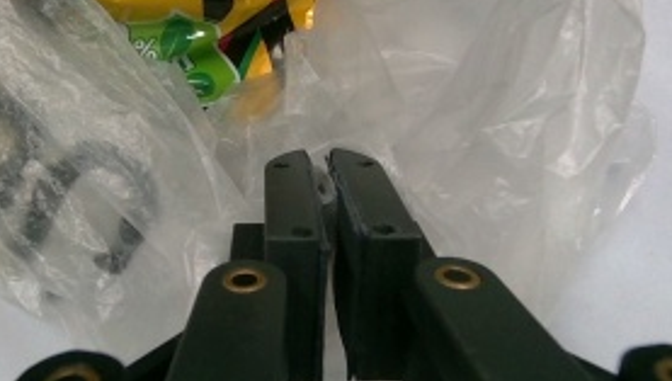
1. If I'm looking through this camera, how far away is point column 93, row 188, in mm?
Maybe 93 mm.
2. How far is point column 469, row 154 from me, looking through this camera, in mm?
Estimated at 132 mm.
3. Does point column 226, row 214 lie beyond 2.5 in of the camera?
Yes.
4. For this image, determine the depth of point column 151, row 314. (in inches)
Around 3.8 in.
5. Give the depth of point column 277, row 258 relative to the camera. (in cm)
Somewhere near 7.4 cm.
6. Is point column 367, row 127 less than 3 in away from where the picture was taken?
No.
